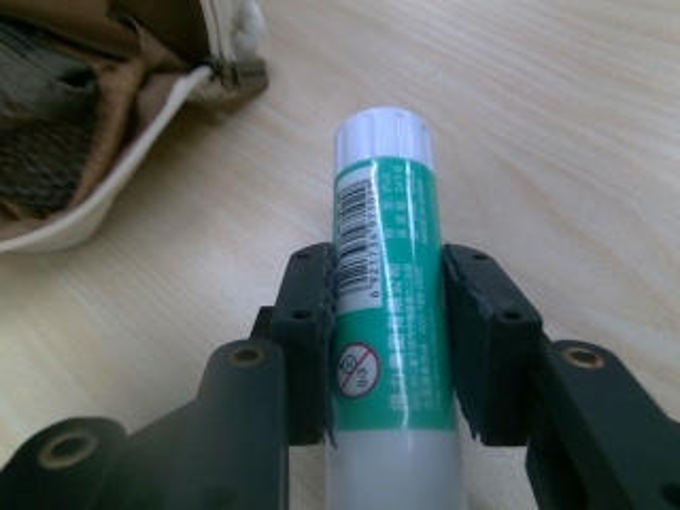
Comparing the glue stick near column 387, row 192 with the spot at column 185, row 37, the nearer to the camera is the glue stick near column 387, row 192.
